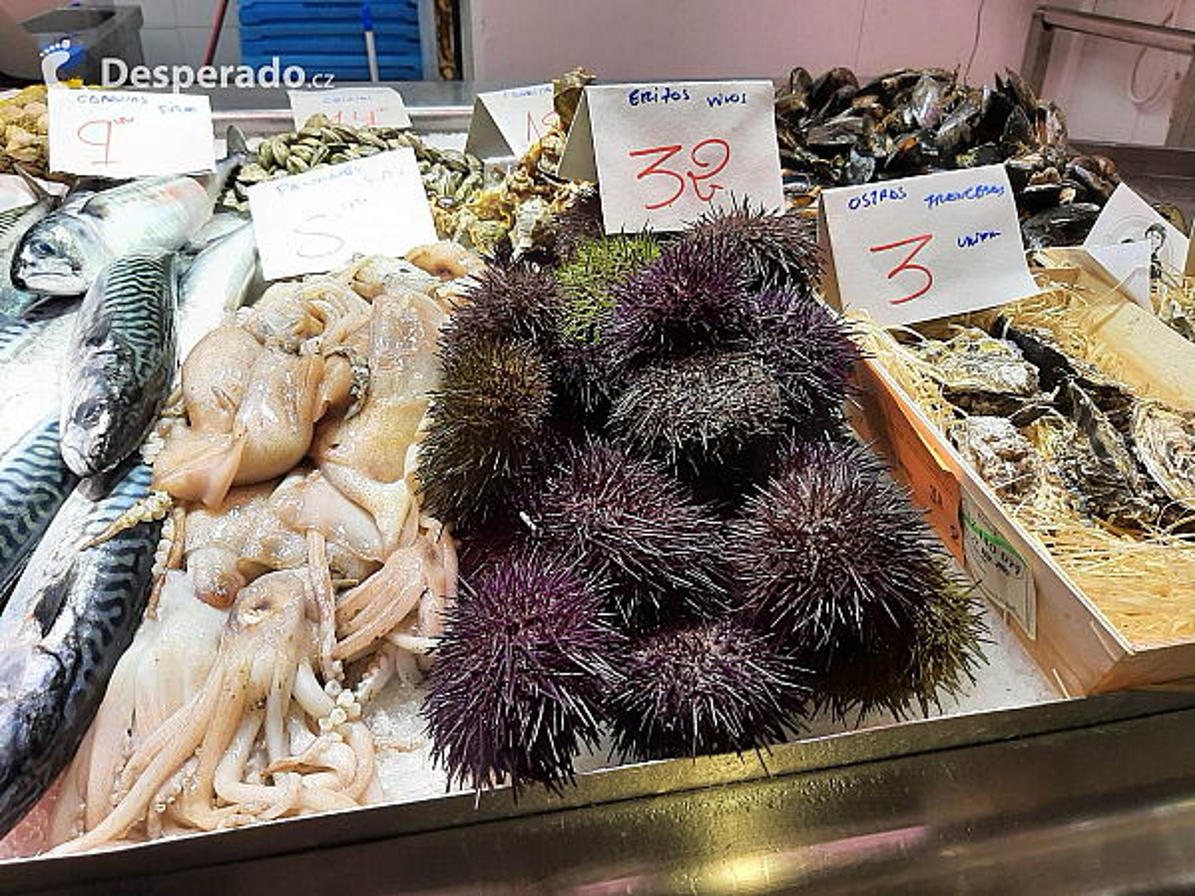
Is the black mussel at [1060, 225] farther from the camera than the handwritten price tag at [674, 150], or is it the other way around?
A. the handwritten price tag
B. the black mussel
B
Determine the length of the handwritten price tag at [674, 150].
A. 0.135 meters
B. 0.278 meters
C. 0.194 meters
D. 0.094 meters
A
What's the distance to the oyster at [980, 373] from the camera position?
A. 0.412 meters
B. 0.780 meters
B
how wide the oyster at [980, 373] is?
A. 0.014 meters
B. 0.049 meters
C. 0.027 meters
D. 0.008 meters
B
